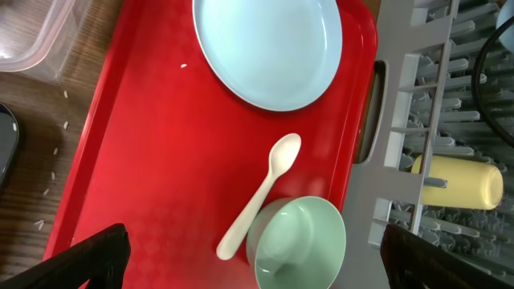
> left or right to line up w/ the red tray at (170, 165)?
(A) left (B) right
(A)
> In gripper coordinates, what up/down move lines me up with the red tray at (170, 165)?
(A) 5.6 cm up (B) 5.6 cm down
(B)
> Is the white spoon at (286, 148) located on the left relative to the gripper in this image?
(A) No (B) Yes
(A)
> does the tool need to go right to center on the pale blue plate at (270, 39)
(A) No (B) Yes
(B)
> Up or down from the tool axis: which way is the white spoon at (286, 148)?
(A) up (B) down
(B)
